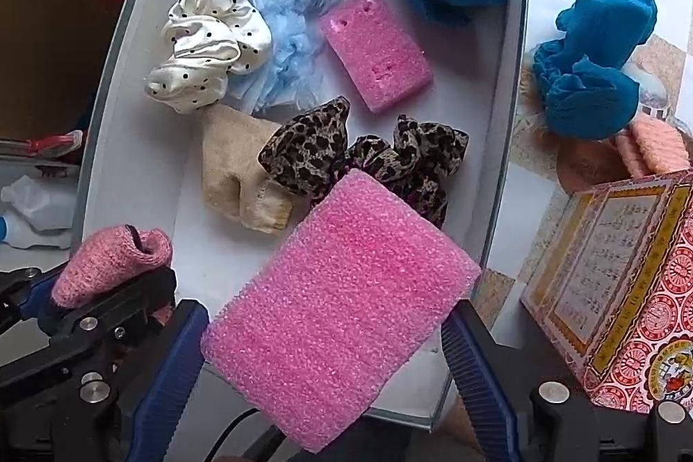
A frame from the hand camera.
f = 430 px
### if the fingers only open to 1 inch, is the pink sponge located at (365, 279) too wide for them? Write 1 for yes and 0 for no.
1

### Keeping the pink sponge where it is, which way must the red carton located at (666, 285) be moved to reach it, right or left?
left

